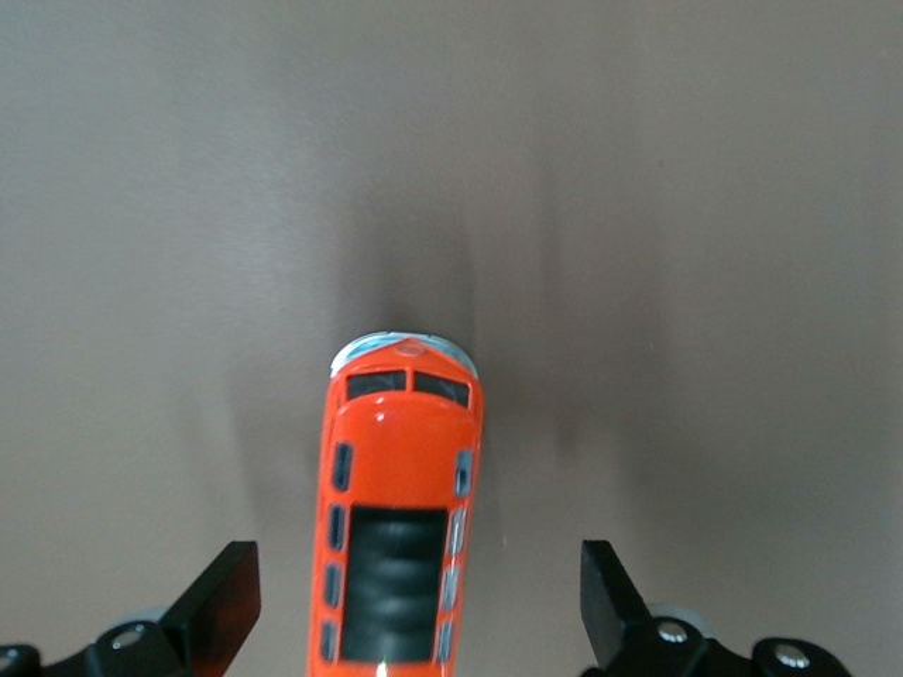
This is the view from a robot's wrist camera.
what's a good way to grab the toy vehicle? pinch it gently by its long sides
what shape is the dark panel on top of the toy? a long rectangle
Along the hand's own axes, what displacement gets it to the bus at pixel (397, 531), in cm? 0.6 cm left, 1.0 cm up, 0.7 cm back.
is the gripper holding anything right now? no, nothing yet
